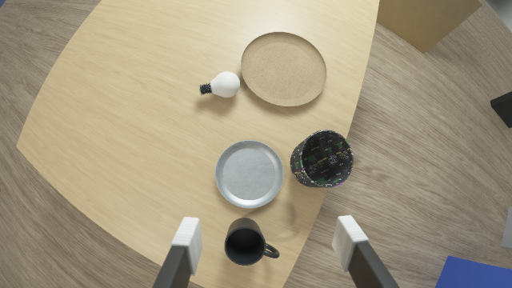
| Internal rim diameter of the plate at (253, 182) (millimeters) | 136 |
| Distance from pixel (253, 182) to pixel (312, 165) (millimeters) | 131 |
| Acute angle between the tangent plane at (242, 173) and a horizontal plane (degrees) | 0 |
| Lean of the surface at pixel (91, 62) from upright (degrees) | 90 |
